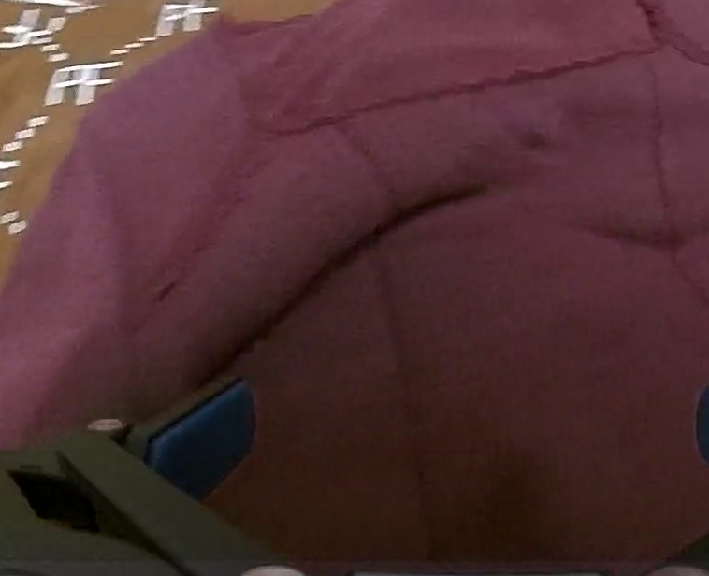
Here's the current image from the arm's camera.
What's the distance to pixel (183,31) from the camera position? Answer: Around 34.6 centimetres.
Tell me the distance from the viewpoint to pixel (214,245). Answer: The depth is 24.8 centimetres.
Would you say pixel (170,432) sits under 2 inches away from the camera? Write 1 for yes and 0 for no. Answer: 0
